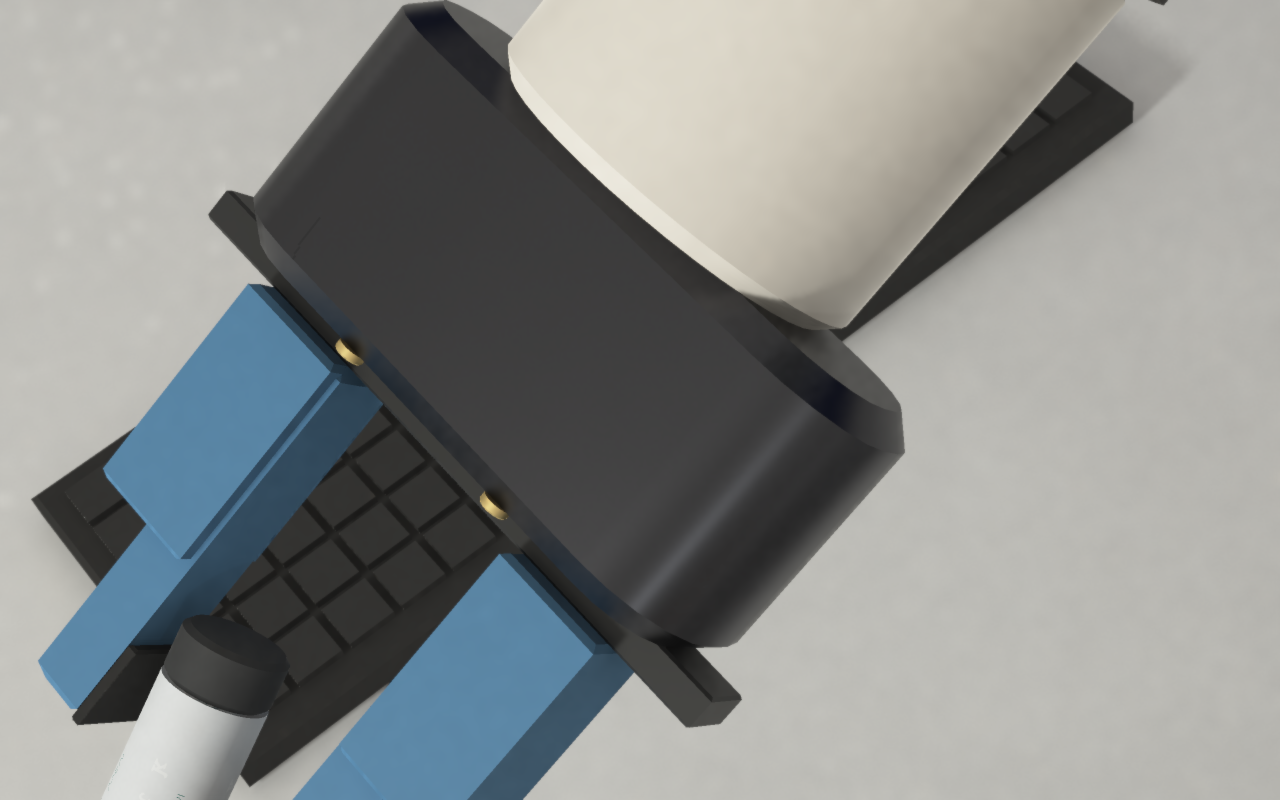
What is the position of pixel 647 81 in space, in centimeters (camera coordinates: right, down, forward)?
(0.1, -4.3, 30.6)

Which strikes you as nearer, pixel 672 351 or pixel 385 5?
pixel 672 351

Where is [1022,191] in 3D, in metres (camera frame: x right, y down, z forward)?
(0.124, -0.068, 0.740)

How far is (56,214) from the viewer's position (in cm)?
81.7

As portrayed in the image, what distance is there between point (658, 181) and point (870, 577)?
0.385 metres

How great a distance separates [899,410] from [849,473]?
1.7 centimetres

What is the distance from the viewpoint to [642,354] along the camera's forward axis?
316mm

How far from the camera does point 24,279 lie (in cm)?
80.1

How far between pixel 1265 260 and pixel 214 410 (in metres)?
0.451

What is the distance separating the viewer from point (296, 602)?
26.91 inches

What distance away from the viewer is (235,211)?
1.193 ft

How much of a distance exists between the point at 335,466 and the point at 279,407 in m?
0.362

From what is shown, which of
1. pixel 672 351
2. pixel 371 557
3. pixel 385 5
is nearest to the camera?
pixel 672 351

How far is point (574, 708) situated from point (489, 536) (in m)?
0.350

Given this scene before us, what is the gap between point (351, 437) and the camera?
0.366 meters

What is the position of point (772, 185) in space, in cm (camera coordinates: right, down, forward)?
(1.8, -2.9, 30.6)

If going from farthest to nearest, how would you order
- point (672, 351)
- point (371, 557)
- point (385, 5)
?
point (385, 5), point (371, 557), point (672, 351)

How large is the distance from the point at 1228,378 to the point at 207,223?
35.3 centimetres

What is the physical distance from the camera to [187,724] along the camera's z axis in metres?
0.356

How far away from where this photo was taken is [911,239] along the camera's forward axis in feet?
1.069

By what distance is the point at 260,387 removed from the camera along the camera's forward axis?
354mm

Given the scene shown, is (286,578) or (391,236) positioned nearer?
(391,236)
